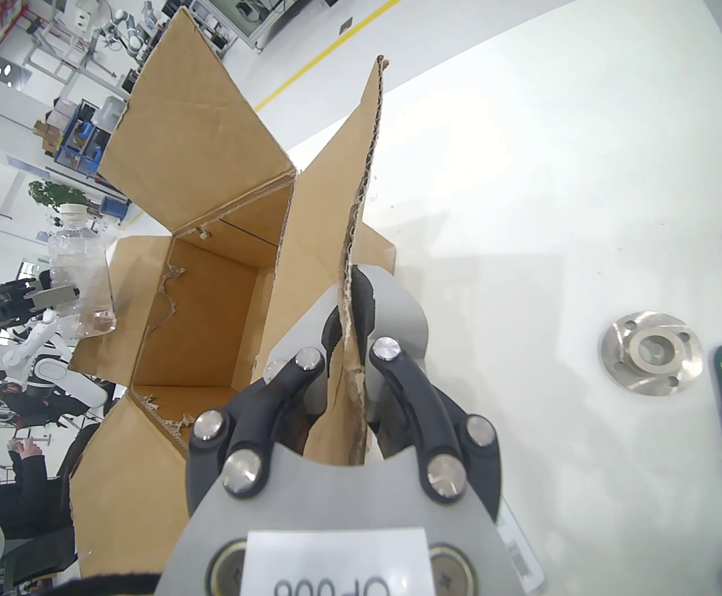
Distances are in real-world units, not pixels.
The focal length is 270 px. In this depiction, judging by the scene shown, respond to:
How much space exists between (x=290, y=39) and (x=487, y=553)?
3.536 m

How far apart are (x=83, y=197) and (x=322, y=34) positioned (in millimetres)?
6168

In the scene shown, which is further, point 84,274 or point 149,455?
point 84,274

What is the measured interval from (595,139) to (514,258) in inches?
4.97

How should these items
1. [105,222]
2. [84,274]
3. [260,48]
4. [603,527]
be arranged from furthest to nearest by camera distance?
[105,222], [260,48], [84,274], [603,527]

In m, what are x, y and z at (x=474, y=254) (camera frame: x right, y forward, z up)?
(0.123, 0.266, 0.034)

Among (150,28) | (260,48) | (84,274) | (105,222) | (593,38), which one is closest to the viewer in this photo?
(593,38)

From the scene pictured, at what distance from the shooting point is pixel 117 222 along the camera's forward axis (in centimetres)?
577.4

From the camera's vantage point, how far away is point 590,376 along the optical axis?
0.609ft

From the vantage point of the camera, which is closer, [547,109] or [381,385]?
[381,385]

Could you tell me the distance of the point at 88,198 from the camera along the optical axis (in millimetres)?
5381

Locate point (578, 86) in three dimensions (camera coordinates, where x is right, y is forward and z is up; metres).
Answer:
(0.222, 0.235, 0.196)

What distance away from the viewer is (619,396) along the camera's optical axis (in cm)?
17.2

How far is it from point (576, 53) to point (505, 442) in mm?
378

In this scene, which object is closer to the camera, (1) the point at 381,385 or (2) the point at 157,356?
(1) the point at 381,385

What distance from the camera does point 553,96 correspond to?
0.249 metres

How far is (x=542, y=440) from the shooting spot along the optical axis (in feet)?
0.637

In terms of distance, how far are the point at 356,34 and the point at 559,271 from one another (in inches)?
90.24

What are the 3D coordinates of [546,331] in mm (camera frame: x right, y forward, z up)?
(160, 211, -34)

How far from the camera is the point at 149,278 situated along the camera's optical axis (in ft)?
1.255

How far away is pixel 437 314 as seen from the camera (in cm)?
27.6

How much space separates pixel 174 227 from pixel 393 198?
306mm

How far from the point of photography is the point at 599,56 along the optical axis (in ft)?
0.740
